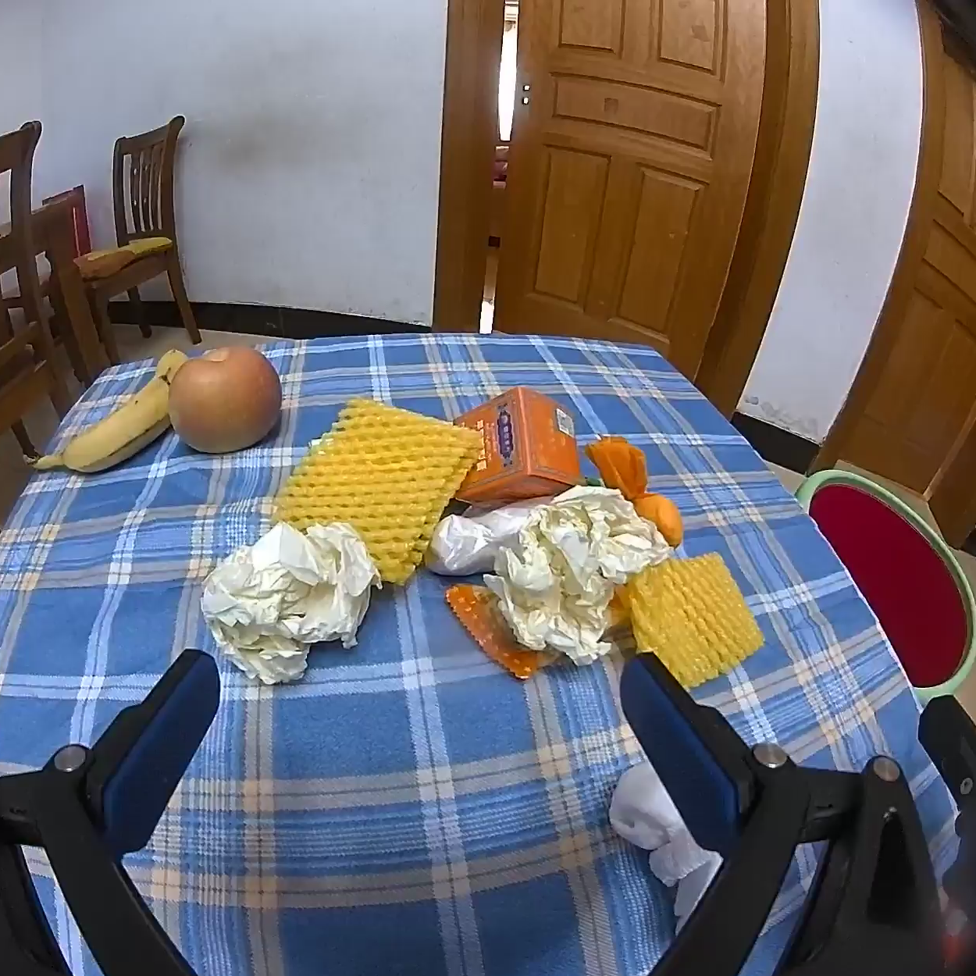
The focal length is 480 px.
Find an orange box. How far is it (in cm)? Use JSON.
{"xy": [530, 456], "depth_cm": 20.6}
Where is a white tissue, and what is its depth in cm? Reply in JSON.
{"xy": [292, 590], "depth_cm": 16.8}
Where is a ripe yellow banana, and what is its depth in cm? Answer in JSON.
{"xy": [140, 421], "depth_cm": 27.1}
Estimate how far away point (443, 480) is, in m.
0.213
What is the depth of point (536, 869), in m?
0.134
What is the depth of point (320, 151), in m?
1.121
